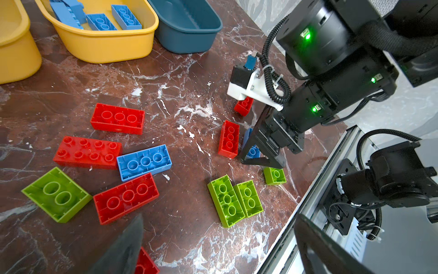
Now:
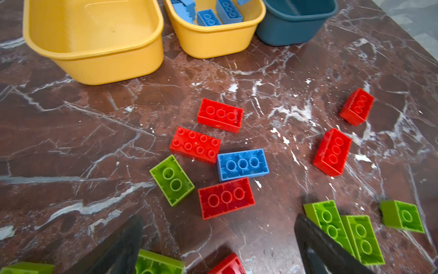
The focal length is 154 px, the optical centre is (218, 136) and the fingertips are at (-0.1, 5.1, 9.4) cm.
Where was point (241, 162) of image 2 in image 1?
[144, 160]
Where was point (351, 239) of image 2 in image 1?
[240, 200]
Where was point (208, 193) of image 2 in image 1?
[106, 197]
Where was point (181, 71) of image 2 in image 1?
[70, 77]
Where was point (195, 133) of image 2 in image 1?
[87, 139]
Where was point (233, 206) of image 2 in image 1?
[136, 202]
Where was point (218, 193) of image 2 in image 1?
[118, 194]
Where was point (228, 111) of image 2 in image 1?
[128, 114]
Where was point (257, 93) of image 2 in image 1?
[162, 96]
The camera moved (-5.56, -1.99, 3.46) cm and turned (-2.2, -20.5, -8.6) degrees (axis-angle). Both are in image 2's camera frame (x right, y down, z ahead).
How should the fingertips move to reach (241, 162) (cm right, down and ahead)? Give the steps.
In image 1: (144, 160)
Lens distortion: small
Without the rotation = (144, 160) rotated by (2.2, 20.5, 8.6) degrees = (202, 146)
Shift in x = 202 - 241 = -39 px
Pixels from centre = 202 - 218 = -16 px
Depth = (focal length * move right - pixels from centre * move ahead) / shift = (154 * (-5.56) - (-16) * 3.46) / (-39) = (-856.24 - (-55.36)) / (-39) = -800.88 / (-39) = 20.5 cm
Right of the camera ≈ 3.1 cm
Down from the camera ≈ 3.3 cm
From the fingertips = (right, down, depth) - fingertips = (3.1, 3.3, 20.5) - (-0.1, 5.1, 9.4) = (3.2, -1.8, 11.1) cm
If I closed now, would that point be between the fingertips? no
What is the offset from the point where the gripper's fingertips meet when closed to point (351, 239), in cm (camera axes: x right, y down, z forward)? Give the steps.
In image 1: (240, 200)
Lens distortion: small
Without the rotation = (240, 200) rotated by (2.2, 20.5, 8.6) degrees = (290, 207)
Shift in x = 290 - 351 = -61 px
Pixels from centre = 290 - 218 = 72 px
Depth = (focal length * move right - pixels from centre * move ahead) / shift = (154 * (-5.56) - 72 * 3.46) / (-61) = (-856.24 - 249.12) / (-61) = -1105.36 / (-61) = 18.1 cm
Right of the camera ≈ 15.7 cm
Down from the camera ≈ 11.4 cm
From the fingertips = (right, down, depth) - fingertips = (15.7, 11.4, 18.1) - (-0.1, 5.1, 9.4) = (15.8, 6.3, 8.7) cm
If I closed now, would that point be between the fingertips? no
